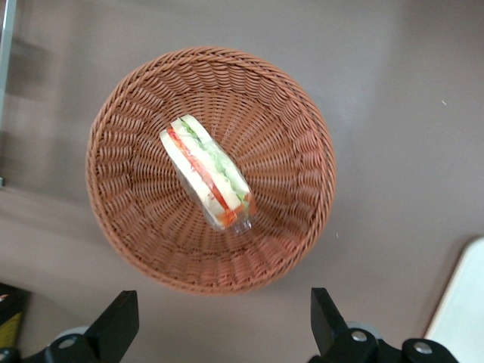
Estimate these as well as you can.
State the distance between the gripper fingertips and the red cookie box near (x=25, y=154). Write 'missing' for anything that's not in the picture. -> missing
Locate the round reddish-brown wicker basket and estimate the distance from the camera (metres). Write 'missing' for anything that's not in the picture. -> (x=136, y=226), 0.382m
